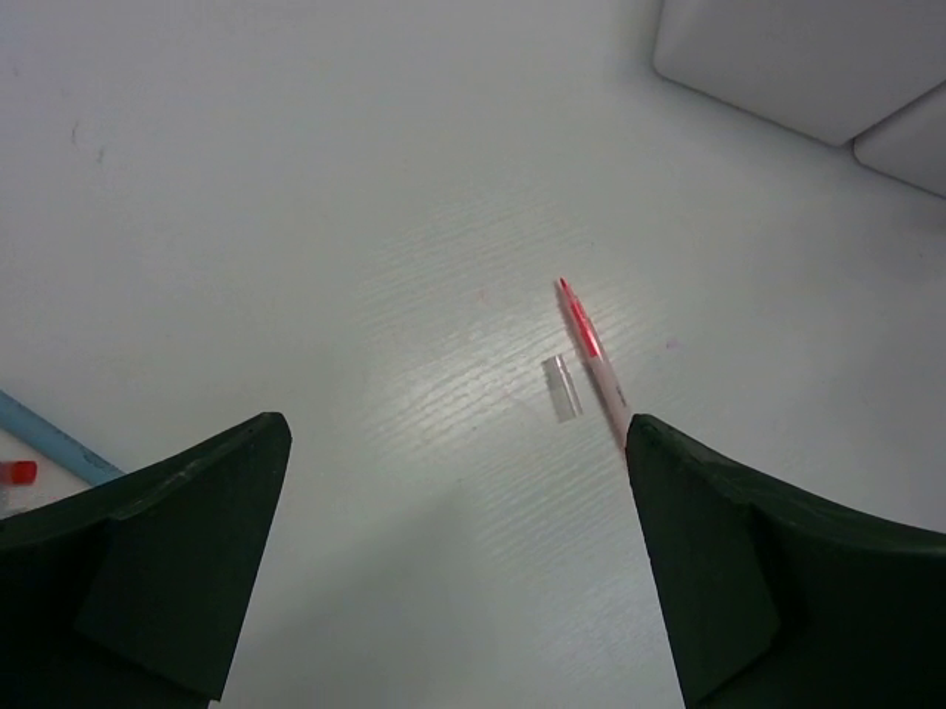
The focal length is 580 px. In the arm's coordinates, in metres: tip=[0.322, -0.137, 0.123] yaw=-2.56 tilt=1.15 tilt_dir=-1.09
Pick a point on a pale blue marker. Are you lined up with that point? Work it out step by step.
Pale blue marker: pixel (18, 420)
Going straight down, the gripper lands at: (404, 463)
Offset right in the image ≈ -0.160 m
Offset up in the image ≈ 0.015 m
Image right, in the arm's axes = (cos(yaw), sin(yaw)) = (cos(-2.56), sin(-2.56)) = (-0.836, -0.549)
Image up, in the arm's axes = (-sin(yaw), cos(yaw)) = (0.549, -0.836)
Move = offset right · image right + offset up · image up = -0.160 · (-0.836, -0.549) + 0.015 · (0.549, -0.836) = (0.142, 0.075) m
Target = tip + move = (0.322, -0.137) + (0.142, 0.075) = (0.464, -0.062) m
Length of the move = √(0.142² + 0.075²) = 0.161 m
Lined up (within 0.02 m)? 0.161 ≥ 0.02, so no
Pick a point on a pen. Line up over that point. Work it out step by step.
Pen: pixel (602, 372)
Going straight down, the gripper lands at: (404, 463)
Offset right in the image ≈ 0.099 m
Offset up in the image ≈ 0.046 m
Image right, in the arm's axes = (cos(yaw), sin(yaw)) = (cos(-2.56), sin(-2.56)) = (-0.836, -0.549)
Image up, in the arm's axes = (-sin(yaw), cos(yaw)) = (0.549, -0.836)
Move = offset right · image right + offset up · image up = 0.099 · (-0.836, -0.549) + 0.046 · (0.549, -0.836) = (-0.058, -0.093) m
Target = tip + move = (0.322, -0.137) + (-0.058, -0.093) = (0.264, -0.230) m
Length of the move = √((-0.058)² + (-0.093)²) = 0.110 m
Already lined up (within 0.02 m)? 0.110 ≥ 0.02, so no
